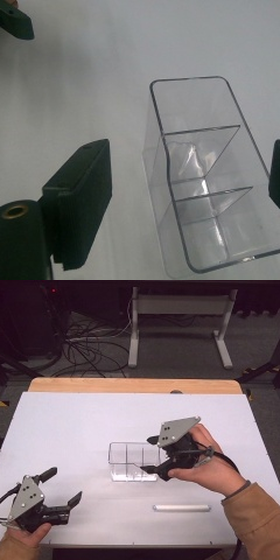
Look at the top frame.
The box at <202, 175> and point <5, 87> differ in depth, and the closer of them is the box at <202, 175>.
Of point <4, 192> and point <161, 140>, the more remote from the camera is point <4, 192>.
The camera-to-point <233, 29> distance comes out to 15.5 inches.
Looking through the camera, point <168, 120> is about 8.7 inches away.
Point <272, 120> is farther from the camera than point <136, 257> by 3.4 inches.
